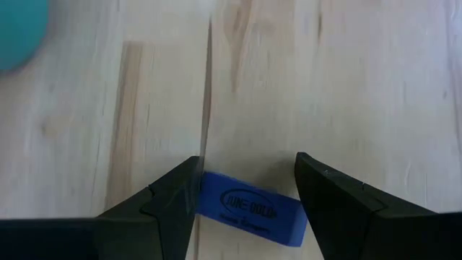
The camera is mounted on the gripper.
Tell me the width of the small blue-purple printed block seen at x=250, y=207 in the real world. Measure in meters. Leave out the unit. 0.017
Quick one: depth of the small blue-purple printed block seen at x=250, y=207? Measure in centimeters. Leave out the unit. 9.6
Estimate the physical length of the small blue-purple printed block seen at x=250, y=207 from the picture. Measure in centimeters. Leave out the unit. 4.5
